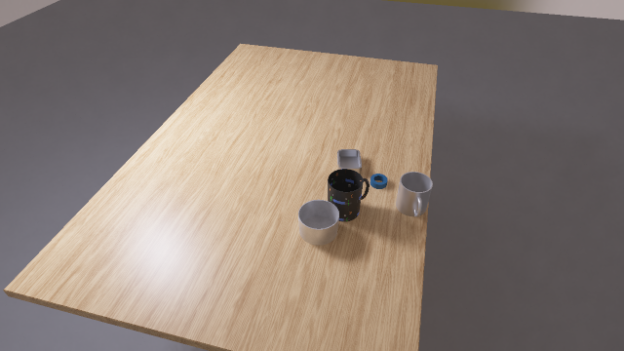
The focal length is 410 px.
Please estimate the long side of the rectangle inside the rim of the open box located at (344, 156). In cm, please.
9.0
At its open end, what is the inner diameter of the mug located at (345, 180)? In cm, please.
9.5
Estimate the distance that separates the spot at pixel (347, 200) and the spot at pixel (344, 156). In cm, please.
30.4
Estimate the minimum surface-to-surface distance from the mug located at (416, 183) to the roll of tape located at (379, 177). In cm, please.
5.8
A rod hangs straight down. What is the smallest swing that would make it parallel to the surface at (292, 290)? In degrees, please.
90
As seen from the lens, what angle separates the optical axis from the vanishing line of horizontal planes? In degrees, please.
41
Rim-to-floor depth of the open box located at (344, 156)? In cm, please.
2.6
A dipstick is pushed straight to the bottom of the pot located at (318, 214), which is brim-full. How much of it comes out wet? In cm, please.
6.1
